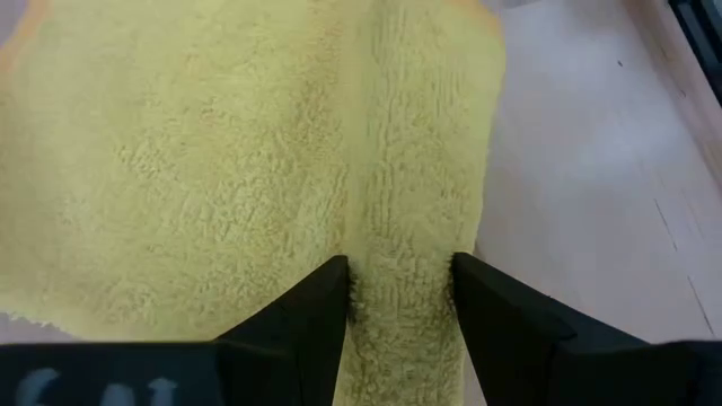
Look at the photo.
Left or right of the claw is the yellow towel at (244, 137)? Should be left.
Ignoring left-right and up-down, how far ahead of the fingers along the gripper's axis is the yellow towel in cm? Still 4 cm.
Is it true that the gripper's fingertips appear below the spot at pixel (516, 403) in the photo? No.
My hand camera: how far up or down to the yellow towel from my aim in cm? You need 3 cm up.
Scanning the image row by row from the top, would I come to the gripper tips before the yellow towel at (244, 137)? No.
